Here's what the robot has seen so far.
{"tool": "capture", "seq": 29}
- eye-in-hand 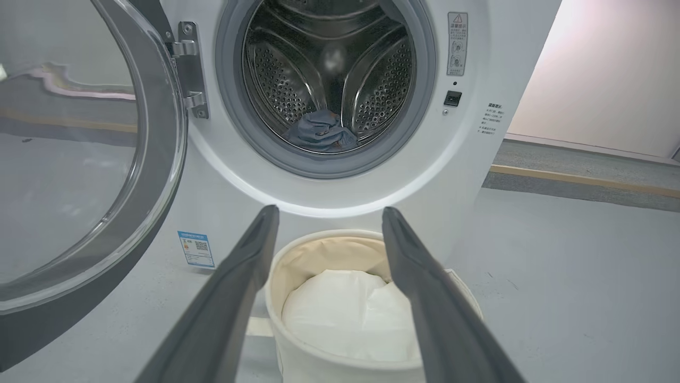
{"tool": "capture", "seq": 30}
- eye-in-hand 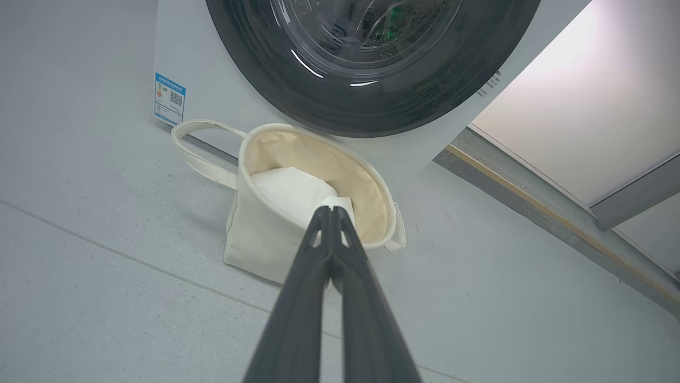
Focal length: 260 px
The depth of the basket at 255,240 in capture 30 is four hundred thirty-seven millimetres.
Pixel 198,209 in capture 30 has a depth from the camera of five hundred sixty-three millimetres.
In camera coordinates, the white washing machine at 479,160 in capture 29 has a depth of four hundred thirty-seven millimetres.
